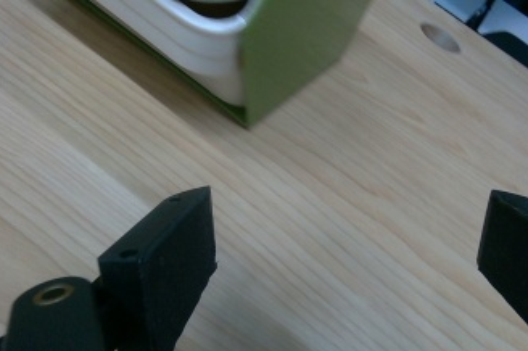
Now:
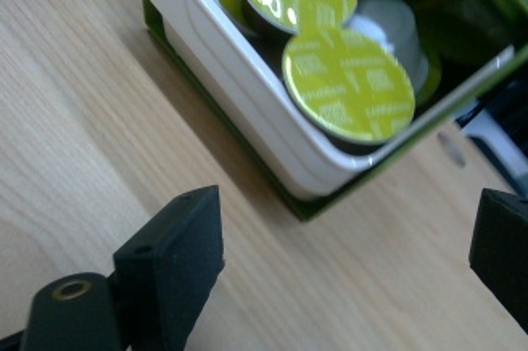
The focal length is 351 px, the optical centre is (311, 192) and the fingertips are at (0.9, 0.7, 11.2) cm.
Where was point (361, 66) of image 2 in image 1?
out of view
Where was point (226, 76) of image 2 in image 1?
out of view
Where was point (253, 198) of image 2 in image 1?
[184, 113]
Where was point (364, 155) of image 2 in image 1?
[235, 14]
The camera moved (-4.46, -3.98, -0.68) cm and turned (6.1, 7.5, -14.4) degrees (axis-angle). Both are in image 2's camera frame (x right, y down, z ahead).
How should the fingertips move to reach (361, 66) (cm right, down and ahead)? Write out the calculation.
In image 1: out of view, so can't triangulate
Estimated depth: about 13.0 cm
Right of the camera = (x - centre x) * depth / focal length = (361 - 311) * 13.0 / 351 = 1.9 cm
Down from the camera = (y - centre y) * depth / focal length = (66 - 192) * 13.0 / 351 = -4.7 cm
Offset = (right, down, depth) - fingertips = (1.9, -4.7, 13.0) - (0.9, 0.7, 11.2) = (1.0, -5.4, 1.8) cm
Between the fingers? no
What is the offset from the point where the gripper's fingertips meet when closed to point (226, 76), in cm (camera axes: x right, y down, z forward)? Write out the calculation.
In image 1: out of view, so can't triangulate
Estimated depth: about 12.6 cm
Right of the camera = (x - centre x) * depth / focal length = (226 - 311) * 12.6 / 351 = -3.1 cm
Down from the camera = (y - centre y) * depth / focal length = (76 - 192) * 12.6 / 351 = -4.2 cm
Offset = (right, down, depth) - fingertips = (-3.1, -4.2, 12.6) - (0.9, 0.7, 11.2) = (-4.0, -4.9, 1.4) cm
Between the fingers? no
